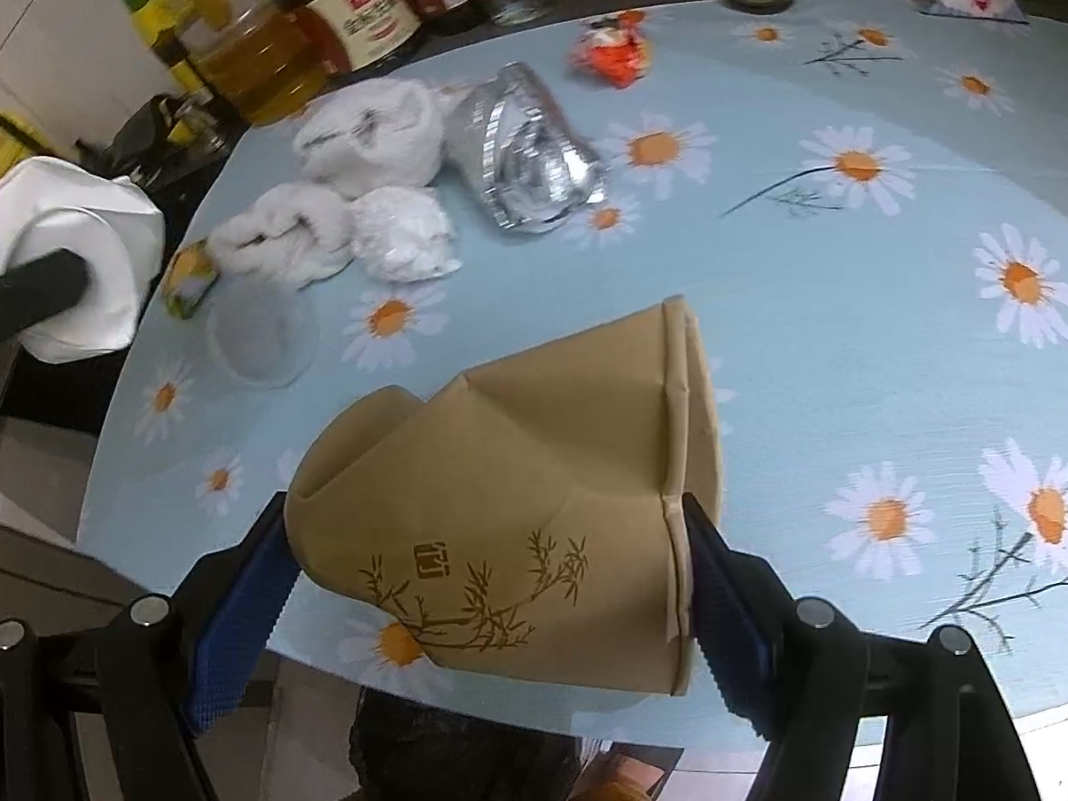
* **the white tissue ball at pixel (x=403, y=236) est. width:** 5.0cm
* **the dark bag at pixel (x=469, y=768) camera range:** 49.9cm
* **farther from viewpoint the white tissue ball at pixel (x=403, y=236) vs the crushed brown paper cup at pixel (x=531, y=486):** The white tissue ball
